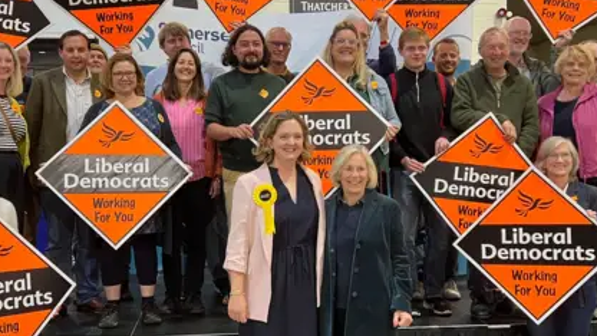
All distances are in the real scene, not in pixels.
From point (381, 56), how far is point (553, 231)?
1.48m

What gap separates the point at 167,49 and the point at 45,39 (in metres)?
3.29

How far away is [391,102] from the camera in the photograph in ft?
12.2

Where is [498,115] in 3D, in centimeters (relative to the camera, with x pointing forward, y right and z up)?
(369, 110, 29)

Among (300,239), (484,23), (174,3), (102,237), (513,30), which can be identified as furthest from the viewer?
(484,23)

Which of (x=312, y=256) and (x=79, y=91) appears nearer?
(x=312, y=256)

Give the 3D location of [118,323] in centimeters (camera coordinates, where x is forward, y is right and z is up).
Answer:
(362, -97, -83)

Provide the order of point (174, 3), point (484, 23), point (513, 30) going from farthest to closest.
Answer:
point (484, 23) → point (174, 3) → point (513, 30)

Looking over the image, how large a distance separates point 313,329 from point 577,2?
3068mm

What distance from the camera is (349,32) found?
3.67m

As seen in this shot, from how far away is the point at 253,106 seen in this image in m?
3.59

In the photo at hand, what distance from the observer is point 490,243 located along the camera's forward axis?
131 inches

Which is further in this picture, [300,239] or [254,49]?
[254,49]

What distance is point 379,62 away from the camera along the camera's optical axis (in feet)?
13.7

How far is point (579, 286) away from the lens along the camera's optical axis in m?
3.20

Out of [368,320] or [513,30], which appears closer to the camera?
[368,320]

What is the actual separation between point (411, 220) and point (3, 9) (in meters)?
2.73

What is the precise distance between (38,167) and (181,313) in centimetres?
114

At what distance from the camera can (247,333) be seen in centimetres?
269

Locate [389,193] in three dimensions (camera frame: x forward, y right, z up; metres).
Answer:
(3.93, 0.53, -0.14)

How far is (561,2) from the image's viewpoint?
4459 millimetres

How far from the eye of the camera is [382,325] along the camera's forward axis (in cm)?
273

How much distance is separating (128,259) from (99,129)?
2.42ft
